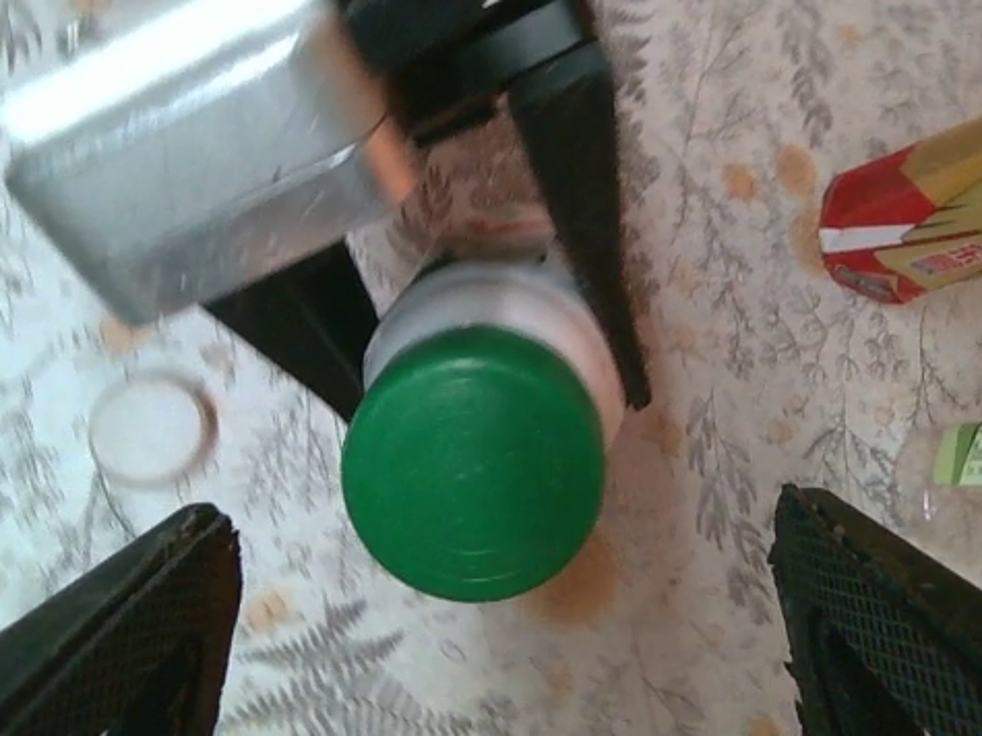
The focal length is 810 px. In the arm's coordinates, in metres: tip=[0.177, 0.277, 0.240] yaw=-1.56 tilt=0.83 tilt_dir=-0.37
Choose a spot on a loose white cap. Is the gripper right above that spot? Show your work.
Loose white cap: at (154, 428)
Going straight down, the gripper lands at: (449, 529)
Offset right in the picture ≈ -0.046 m
Offset up in the picture ≈ 0.030 m
Picture right, in the arm's axes = (cos(yaw), sin(yaw)) = (cos(-1.56), sin(-1.56)) = (0.011, -1.000)
Picture up, in the arm's axes = (-sin(yaw), cos(yaw)) = (1.000, 0.011)
Move = offset right × picture right + offset up × picture up = -0.046 × (0.011, -1.000) + 0.030 × (1.000, 0.011) = (0.029, 0.046) m
Target = tip + move = (0.177, 0.277) + (0.029, 0.046) = (0.206, 0.323) m
Distance to move = √(0.029² + 0.046²) = 0.054 m
Lined up (within 0.02 m)? 0.054 ≥ 0.02, so no
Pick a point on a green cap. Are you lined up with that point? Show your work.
Green cap: at (472, 462)
Going straight down, the gripper lands at: (449, 529)
Offset right in the picture ≈ 0.002 m
Offset up in the picture ≈ 0.009 m
Picture right, in the arm's axes = (cos(yaw), sin(yaw)) = (cos(-1.56), sin(-1.56)) = (0.011, -1.000)
Picture up, in the arm's axes = (-sin(yaw), cos(yaw)) = (1.000, 0.011)
Move = offset right × picture right + offset up × picture up = 0.002 × (0.011, -1.000) + 0.009 × (1.000, 0.011) = (0.009, -0.002) m
Target = tip + move = (0.177, 0.277) + (0.009, -0.002) = (0.186, 0.275) m
Distance to move = √(0.009² + (-0.002)²) = 0.009 m
Lined up (within 0.02 m)? 0.009 < 0.02, so yes
